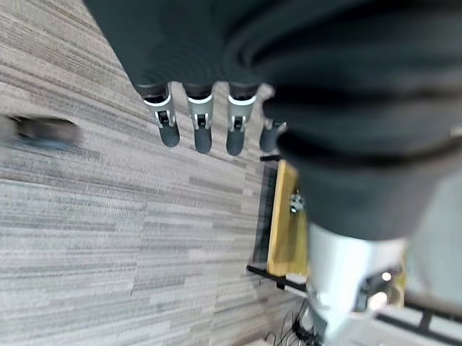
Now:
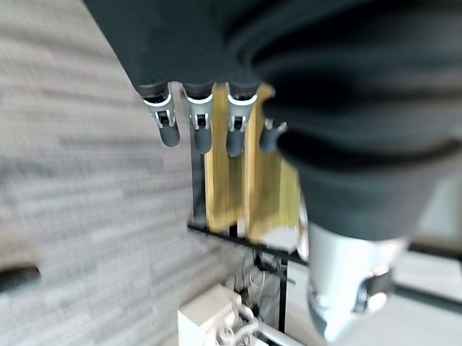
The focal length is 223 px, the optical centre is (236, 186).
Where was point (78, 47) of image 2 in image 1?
[215, 128]
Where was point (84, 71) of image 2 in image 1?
[215, 142]
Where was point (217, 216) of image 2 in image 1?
[275, 263]
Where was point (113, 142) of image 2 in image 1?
[217, 189]
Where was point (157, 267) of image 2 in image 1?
[220, 301]
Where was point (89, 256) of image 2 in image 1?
[182, 273]
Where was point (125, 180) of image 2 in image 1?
[217, 218]
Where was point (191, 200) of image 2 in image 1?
[254, 246]
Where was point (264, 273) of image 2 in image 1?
[300, 343]
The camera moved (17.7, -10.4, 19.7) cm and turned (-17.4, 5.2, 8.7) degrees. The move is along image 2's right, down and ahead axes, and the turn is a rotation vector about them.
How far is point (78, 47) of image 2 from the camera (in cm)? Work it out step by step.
Same point in image 1: (215, 128)
Lens distortion: small
Without the rotation = (215, 128) rotated by (17.4, -5.2, -8.7) degrees = (174, 52)
Disparity in x = 174 - 78 = 96 px
Pixels from centre = 174 - 236 = -62 px
Depth = (focal length · move right - pixels from centre · move ahead) / disparity = (223 · 17.7 - (-62) · 19.7) / 96 = (3947.1 - (-1221.4)) / 96 = 5168.5 / 96 = 53.8 cm
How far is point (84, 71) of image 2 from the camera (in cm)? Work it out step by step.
Same point in image 1: (215, 142)
Lens distortion: small
Without the rotation = (215, 142) rotated by (17.4, -5.2, -8.7) degrees = (178, 70)
Disparity in x = 178 - 84 = 94 px
Pixels from centre = 178 - 236 = -58 px
Depth = (focal length · move right - pixels from centre · move ahead) / disparity = (223 · 17.7 - (-58) · 19.7) / 94 = (3947.1 - (-1142.6)) / 94 = 5089.7 / 94 = 54.1 cm
